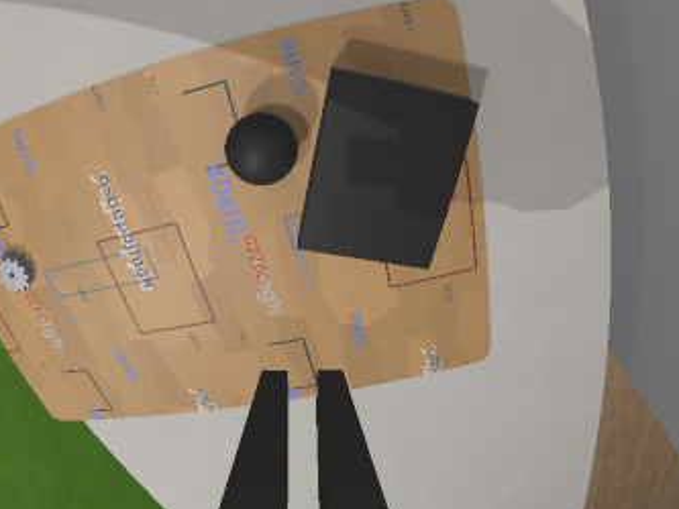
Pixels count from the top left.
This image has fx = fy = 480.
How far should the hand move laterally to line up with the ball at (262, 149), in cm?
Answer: left: 2.1 centimetres
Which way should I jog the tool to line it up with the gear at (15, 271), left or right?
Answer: left
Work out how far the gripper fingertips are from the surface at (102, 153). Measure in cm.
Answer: approx. 23.9 centimetres
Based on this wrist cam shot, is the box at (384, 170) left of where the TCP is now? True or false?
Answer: false
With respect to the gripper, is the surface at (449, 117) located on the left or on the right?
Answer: right
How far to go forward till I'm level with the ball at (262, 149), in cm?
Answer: approx. 15.5 centimetres
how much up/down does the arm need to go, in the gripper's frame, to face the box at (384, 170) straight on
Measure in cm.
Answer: up: 0.3 centimetres
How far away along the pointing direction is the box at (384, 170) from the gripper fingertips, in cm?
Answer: approx. 17.1 centimetres
